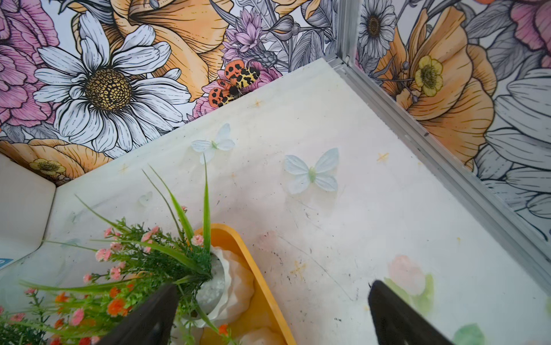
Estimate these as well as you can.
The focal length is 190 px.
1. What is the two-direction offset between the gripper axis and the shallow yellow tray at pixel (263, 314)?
left 0.012 meters; down 0.184 meters
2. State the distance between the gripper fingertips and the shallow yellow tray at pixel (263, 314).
0.209 meters
